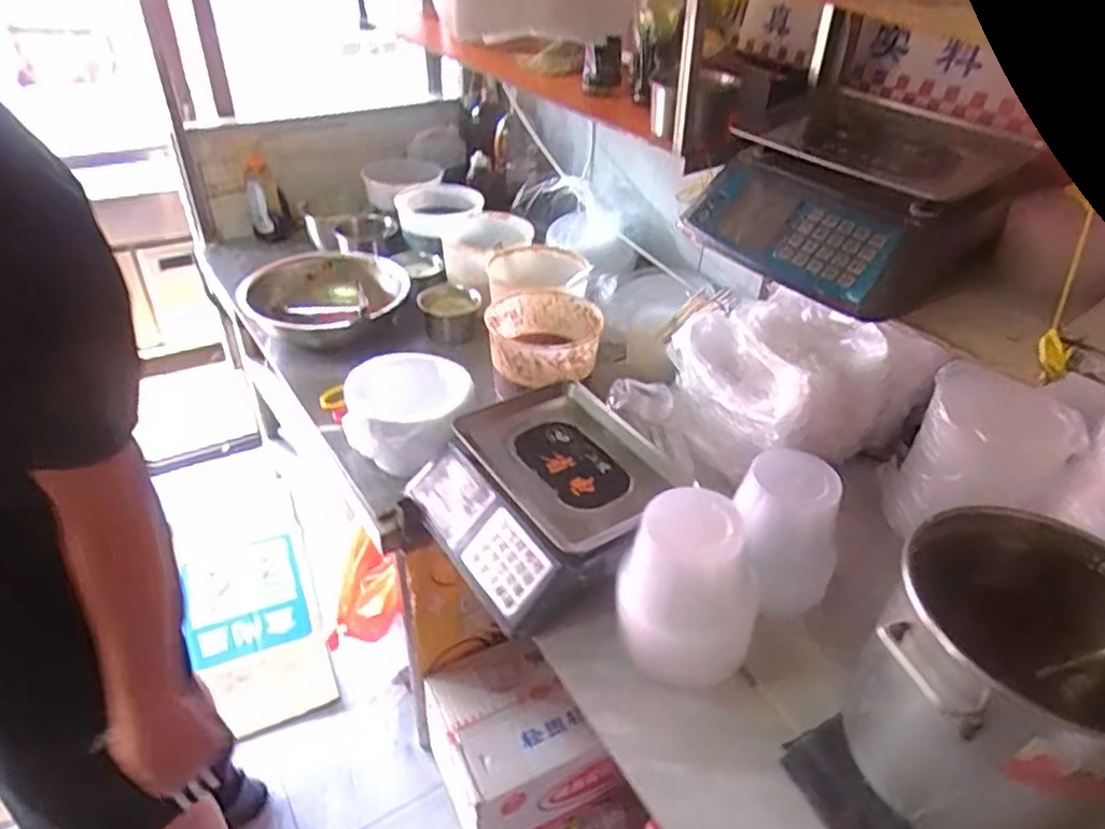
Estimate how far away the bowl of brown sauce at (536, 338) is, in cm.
126.2
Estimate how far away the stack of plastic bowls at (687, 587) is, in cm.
81.5
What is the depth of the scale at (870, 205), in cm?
92.6
